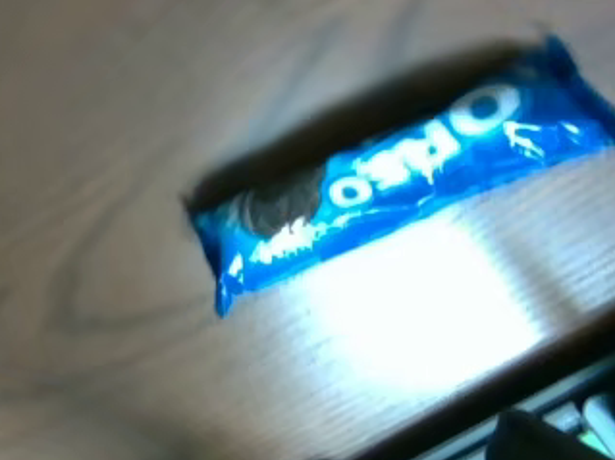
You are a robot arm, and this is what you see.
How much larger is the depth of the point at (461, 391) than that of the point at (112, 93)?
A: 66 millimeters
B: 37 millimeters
A

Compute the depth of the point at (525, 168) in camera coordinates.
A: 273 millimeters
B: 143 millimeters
A

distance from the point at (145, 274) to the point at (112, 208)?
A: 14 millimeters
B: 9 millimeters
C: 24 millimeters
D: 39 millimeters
D

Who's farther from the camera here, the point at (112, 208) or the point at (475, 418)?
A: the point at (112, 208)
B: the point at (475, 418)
B

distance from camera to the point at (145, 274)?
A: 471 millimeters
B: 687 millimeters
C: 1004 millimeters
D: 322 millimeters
D

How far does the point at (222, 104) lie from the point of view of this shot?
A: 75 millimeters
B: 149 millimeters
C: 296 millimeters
C

